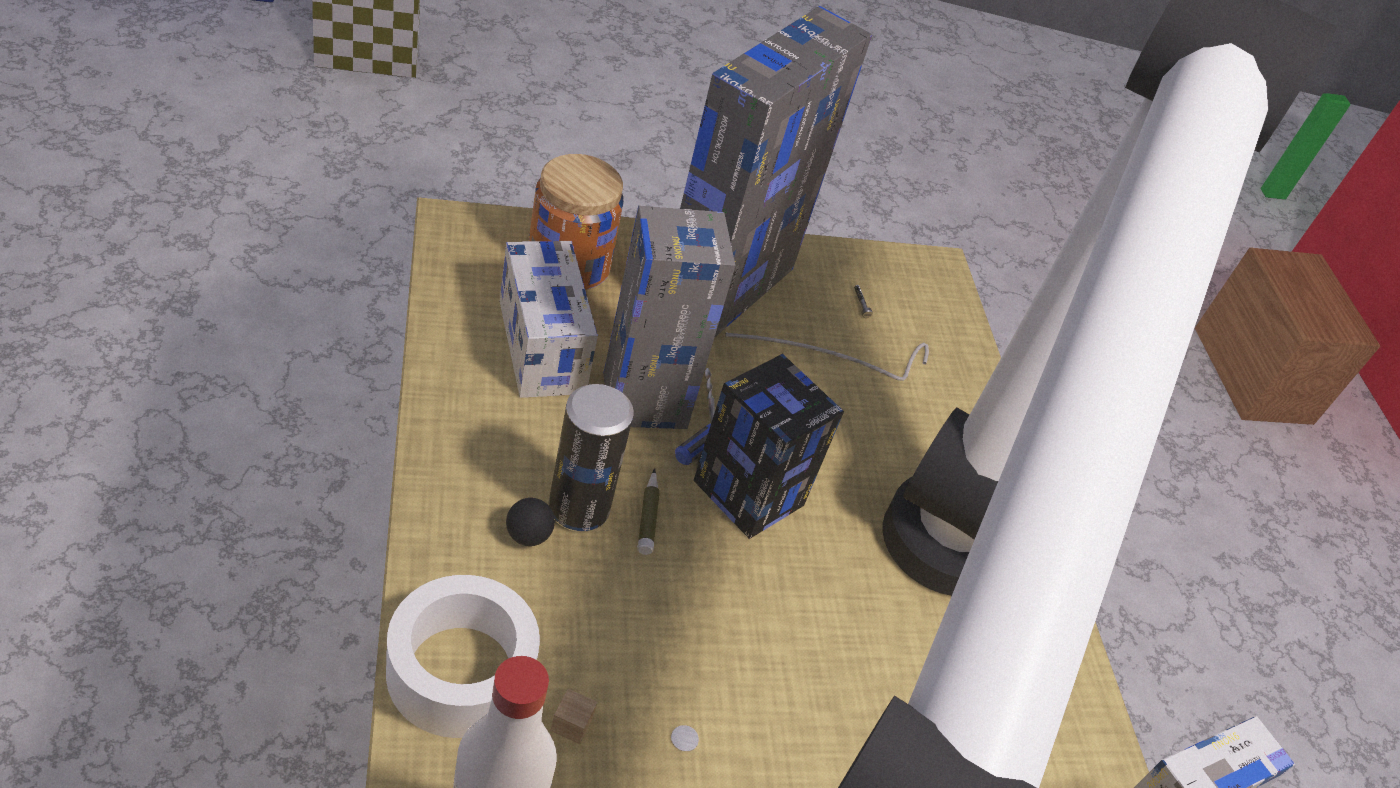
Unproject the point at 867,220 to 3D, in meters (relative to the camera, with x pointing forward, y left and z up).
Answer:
(2.497, -0.336, 0.348)

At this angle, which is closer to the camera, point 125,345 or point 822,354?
point 822,354

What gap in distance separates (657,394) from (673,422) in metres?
0.04

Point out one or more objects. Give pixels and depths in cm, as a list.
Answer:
- jar (580, 211): 117.2 cm

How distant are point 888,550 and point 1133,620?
1.00 m

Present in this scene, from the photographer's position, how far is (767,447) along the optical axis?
3.308ft

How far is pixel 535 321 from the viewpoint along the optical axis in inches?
43.21

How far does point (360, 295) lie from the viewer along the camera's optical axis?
207.6 cm

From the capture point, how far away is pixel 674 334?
1.06m

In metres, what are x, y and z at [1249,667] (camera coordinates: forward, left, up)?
(1.918, -0.847, -0.421)

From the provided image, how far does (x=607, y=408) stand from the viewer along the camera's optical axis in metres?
0.97

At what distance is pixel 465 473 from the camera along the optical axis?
3.504 ft

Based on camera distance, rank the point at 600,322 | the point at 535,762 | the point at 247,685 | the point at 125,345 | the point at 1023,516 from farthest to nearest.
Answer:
1. the point at 125,345
2. the point at 247,685
3. the point at 600,322
4. the point at 535,762
5. the point at 1023,516

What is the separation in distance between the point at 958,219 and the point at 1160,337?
193.7cm

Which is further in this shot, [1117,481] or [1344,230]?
[1344,230]

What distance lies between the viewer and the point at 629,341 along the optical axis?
105.7cm

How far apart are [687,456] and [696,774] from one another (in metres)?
0.29

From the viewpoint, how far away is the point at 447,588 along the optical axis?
0.93 m
